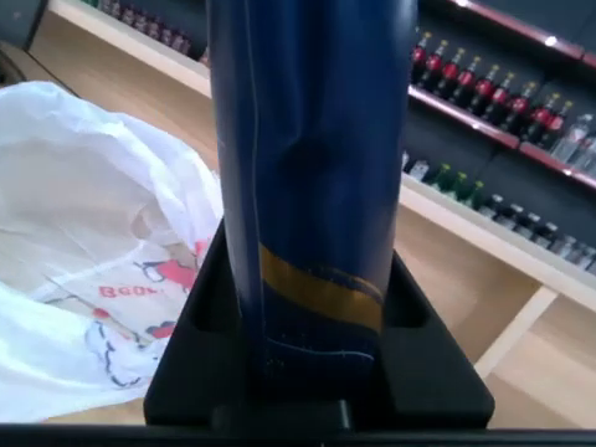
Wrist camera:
What's the camera depth reading for the bag at (19,248) (meters)?
About 0.33 m
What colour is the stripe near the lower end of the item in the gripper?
Gold or yellowish-brown
i need the depth for point (483,103)
(in meters)
About 2.21 m
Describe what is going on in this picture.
A dark gripper is holding a shiny wrapped item in the middle of the view. An open plastic bag with printing on it lies to the left on a light wooden surface. Behind them, rows of bottles stand on shelves, and the view is tilted.
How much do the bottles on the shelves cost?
I can't tell what the bottles cost, as no prices can be read in the photo.
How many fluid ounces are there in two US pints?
Two US pints are 32 US fluid ounces.
